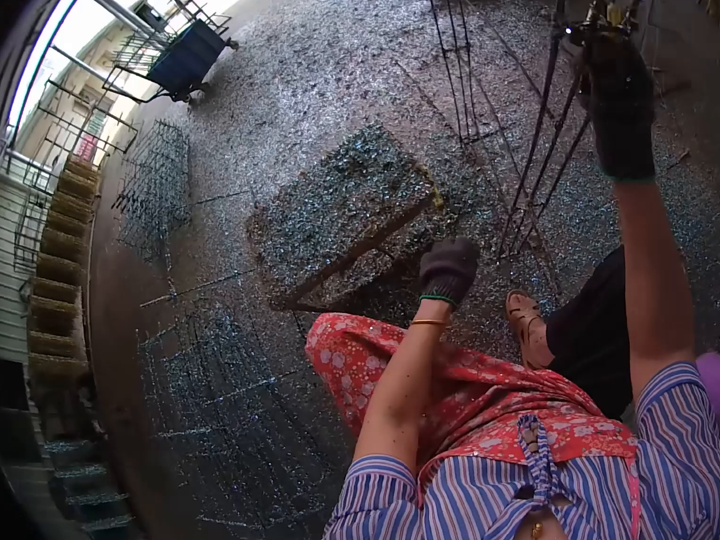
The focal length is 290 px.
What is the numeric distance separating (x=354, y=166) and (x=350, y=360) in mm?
477

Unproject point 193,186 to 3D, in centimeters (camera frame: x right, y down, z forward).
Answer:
(-100.5, -47.9, 146.7)

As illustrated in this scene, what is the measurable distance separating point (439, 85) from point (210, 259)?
1.26m

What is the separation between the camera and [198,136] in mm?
1609

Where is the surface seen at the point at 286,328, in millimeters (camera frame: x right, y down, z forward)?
(-265, 206, 1003)

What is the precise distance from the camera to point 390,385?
0.34 meters

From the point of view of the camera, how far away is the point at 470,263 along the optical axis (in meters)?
0.45

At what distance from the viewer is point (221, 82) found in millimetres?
1657

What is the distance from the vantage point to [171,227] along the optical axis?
141.5 centimetres

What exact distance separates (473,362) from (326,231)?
17.41 inches

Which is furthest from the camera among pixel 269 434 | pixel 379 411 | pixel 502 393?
pixel 269 434

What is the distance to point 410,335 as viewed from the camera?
0.40 m

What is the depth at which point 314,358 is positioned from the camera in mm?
470

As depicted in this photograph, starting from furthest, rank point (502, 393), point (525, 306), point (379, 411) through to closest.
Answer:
1. point (525, 306)
2. point (502, 393)
3. point (379, 411)

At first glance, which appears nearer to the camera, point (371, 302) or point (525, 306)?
point (525, 306)

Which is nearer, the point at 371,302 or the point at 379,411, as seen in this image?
the point at 379,411

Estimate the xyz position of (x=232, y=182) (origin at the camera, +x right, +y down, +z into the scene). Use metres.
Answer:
(-0.645, -0.426, 1.303)

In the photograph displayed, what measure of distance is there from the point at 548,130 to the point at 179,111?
281.6 centimetres

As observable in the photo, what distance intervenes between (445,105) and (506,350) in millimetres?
853

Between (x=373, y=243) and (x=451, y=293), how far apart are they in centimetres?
27.6

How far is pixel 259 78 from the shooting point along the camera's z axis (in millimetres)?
1460

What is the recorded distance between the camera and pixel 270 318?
104.0 cm

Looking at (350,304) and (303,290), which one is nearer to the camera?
(303,290)
